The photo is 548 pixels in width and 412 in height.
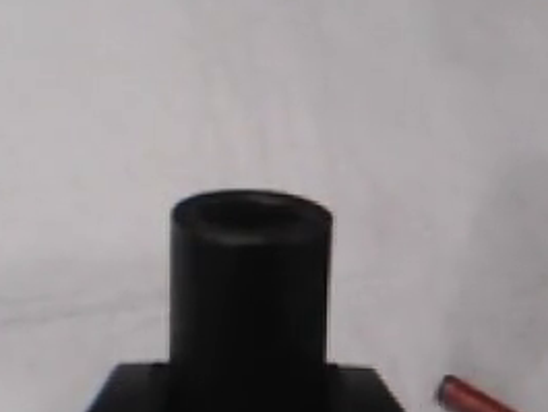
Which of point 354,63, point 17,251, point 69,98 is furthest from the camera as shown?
point 354,63

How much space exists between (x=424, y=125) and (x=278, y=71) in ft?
0.179

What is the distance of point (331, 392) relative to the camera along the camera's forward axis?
0.358 feet

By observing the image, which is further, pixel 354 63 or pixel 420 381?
pixel 354 63

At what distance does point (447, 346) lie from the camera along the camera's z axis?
0.313m

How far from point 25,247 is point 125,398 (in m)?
0.206

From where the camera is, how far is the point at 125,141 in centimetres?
32.8

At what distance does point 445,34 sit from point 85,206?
15.4cm

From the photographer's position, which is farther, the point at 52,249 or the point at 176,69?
the point at 176,69

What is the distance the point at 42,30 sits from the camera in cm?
34.5

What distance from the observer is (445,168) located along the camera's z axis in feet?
1.145

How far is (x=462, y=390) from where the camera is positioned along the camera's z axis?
0.976 ft

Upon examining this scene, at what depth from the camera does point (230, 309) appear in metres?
0.109

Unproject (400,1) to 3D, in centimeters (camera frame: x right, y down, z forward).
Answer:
(4.8, -7.8, 38.7)

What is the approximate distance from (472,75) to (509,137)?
0.029m

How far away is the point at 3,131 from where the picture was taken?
1.054 feet

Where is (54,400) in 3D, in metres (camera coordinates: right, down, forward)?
(-0.060, 0.053, 0.280)

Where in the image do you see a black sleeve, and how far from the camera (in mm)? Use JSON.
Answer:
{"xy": [251, 336], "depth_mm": 110}
